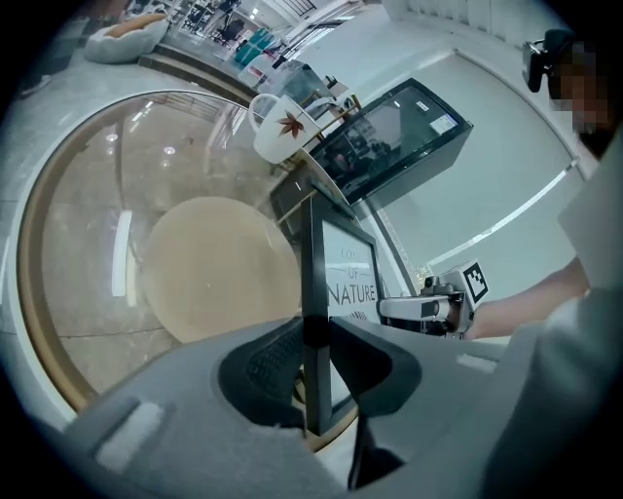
dist the spot at 417,168 to the spot at 373,166 (mm) = 189
the white mug at pixel 282,128 camera depth (mm) = 170
the spot at 373,166 vs the spot at 411,249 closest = spot at 373,166
farther of the spot at 417,168 and the spot at 443,235 = spot at 443,235
the spot at 442,264 distance from viewpoint (mm) = 899
depth to the spot at 347,152 (mm) = 602
